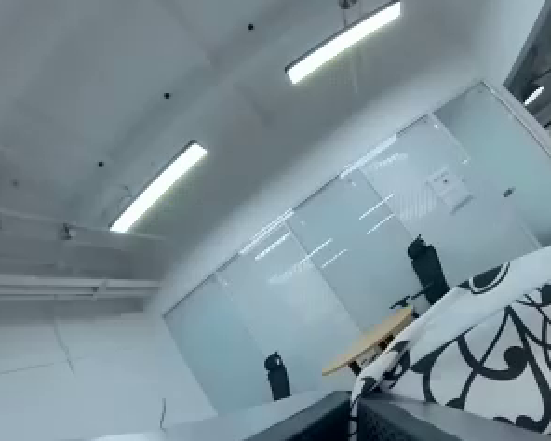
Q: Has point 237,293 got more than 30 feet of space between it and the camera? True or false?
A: false
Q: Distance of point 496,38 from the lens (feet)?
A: Maybe 7.8 feet.
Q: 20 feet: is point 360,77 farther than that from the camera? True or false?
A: false
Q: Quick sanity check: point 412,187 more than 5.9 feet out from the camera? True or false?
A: true
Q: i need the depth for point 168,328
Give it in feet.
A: About 13.2 feet from the camera.
